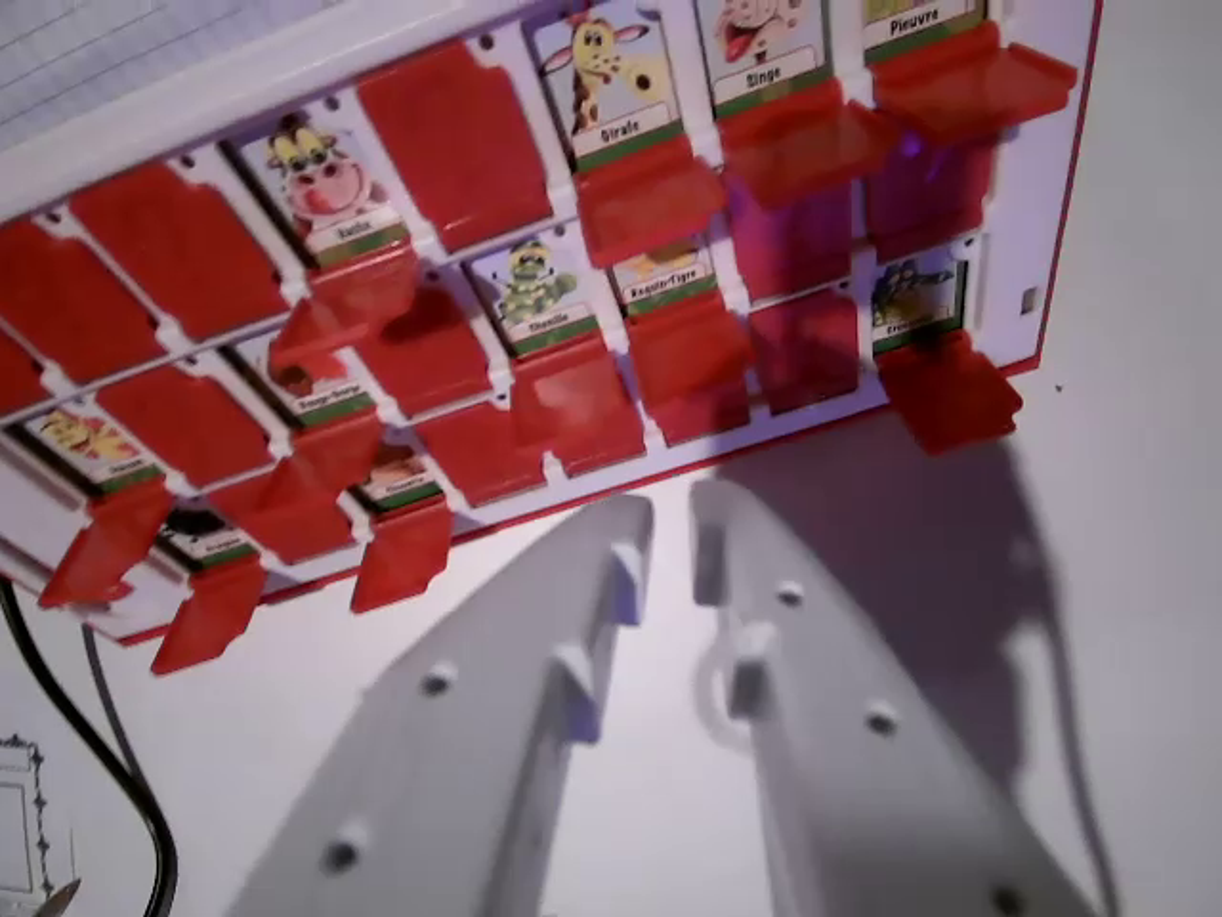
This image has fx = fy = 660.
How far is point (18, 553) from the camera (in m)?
0.19
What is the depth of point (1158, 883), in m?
0.20
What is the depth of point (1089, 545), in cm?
20.0
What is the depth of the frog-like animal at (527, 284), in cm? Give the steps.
Real size: about 1.8 cm
Endpoints: (500, 312), (548, 263)
Apparent size = sqrt((548 - 500)^2 + (312 - 263)^2) = 69 px
Depth = focal length * real size / apparent size = 660 * 1.8 / 69 = 17.2 cm
